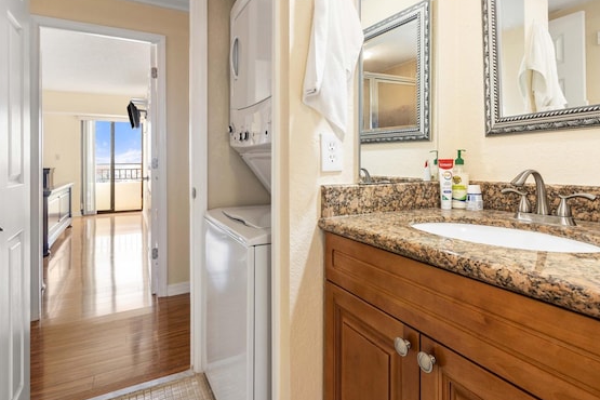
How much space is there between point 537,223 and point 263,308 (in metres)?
0.88

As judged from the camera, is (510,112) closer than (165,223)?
Yes

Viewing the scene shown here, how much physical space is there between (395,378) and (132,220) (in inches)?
293

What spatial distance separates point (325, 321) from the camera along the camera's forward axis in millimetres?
1155

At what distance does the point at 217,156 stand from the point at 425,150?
1087mm

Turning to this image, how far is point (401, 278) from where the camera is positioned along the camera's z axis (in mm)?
827

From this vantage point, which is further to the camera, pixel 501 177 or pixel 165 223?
pixel 165 223

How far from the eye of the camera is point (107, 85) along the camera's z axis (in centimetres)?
672

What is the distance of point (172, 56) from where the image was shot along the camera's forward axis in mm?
3053

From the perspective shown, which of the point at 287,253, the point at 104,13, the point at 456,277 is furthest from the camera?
the point at 104,13

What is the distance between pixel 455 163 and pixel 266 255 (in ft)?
2.63

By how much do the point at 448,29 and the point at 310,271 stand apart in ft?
3.69

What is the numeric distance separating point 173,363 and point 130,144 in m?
7.77

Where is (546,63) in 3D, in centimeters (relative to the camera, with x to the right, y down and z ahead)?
(80, -44, 114)

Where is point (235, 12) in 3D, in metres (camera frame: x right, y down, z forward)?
(-0.31, -0.92, 1.78)

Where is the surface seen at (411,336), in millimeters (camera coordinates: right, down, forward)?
(249, 305, 800)

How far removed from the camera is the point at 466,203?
1311 mm

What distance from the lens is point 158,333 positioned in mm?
2454

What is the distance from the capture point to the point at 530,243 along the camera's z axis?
38.7 inches

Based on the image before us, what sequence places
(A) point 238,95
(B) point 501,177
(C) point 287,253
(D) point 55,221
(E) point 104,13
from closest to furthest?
(C) point 287,253 → (B) point 501,177 → (A) point 238,95 → (E) point 104,13 → (D) point 55,221

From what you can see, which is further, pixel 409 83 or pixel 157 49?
pixel 157 49

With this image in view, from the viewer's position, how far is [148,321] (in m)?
2.64

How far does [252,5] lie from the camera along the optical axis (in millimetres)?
1527
